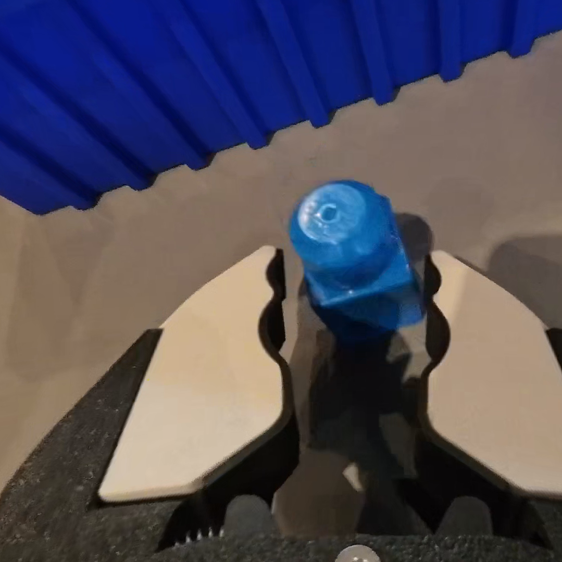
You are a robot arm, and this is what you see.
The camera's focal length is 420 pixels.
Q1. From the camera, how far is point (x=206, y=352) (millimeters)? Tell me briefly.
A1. Seen from the camera, point (x=206, y=352) lies at a depth of 89 millimeters.

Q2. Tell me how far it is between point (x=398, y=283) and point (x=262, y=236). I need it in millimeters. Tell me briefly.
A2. Taking depth into account, point (x=398, y=283) and point (x=262, y=236) are 84 millimeters apart.

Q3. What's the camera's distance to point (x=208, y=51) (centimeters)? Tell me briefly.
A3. From the viewpoint of this photo, point (x=208, y=51) is 16.4 centimeters away.

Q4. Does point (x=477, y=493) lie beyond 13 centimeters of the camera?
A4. no

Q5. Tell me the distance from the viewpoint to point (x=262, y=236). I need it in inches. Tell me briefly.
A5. In this image, the depth of point (x=262, y=236) is roughly 7.4 inches.

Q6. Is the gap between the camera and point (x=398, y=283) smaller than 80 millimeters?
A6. no

